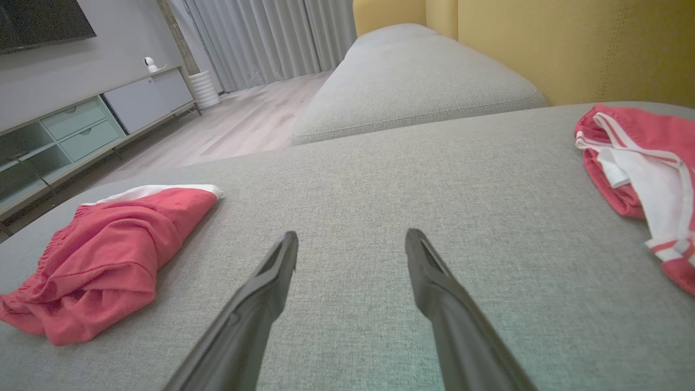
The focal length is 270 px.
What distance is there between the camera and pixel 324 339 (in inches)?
6.00

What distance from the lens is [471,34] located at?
1041 millimetres

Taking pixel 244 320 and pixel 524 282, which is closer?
pixel 244 320

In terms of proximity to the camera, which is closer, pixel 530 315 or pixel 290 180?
pixel 530 315

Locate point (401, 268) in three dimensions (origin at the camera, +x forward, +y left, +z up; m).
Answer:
(0.176, -0.035, -0.034)

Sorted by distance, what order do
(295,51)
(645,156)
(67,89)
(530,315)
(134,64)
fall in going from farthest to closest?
(295,51)
(134,64)
(67,89)
(645,156)
(530,315)

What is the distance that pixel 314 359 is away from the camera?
14.6cm

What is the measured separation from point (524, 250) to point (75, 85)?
2.870 m

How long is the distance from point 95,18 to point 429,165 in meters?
3.136

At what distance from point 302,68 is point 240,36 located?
2.652 ft

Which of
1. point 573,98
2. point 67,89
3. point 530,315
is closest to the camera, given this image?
point 530,315

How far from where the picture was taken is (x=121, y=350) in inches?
6.97

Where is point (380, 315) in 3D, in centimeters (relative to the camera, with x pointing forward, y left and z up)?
(15.5, -1.9, -5.7)

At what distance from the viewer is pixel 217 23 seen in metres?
3.105

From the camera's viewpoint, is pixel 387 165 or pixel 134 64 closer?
pixel 387 165

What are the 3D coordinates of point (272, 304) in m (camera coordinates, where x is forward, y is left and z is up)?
(0.080, 0.023, -0.026)

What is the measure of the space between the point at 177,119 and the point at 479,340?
354.9 cm

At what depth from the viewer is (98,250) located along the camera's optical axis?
19.4cm

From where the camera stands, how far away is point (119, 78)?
217.2 centimetres

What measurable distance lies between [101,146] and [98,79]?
27.42 inches

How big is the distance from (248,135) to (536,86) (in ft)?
5.620

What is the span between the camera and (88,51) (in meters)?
1.940

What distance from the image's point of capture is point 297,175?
0.309 m
